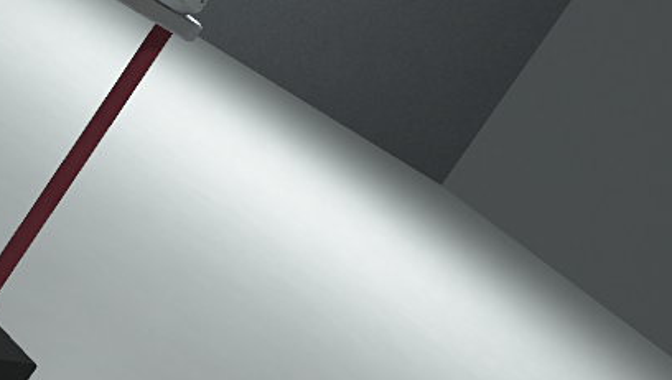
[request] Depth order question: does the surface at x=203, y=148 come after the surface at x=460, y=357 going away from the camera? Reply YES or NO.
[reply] YES.
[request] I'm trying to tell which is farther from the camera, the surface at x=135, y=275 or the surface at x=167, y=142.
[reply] The surface at x=167, y=142.
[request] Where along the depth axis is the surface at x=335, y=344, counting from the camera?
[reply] 4.3 ft.
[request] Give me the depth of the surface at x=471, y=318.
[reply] 7.1 ft.
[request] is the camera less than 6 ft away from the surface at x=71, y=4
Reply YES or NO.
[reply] NO.
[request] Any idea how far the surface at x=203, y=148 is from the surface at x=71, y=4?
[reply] 3.0 ft.
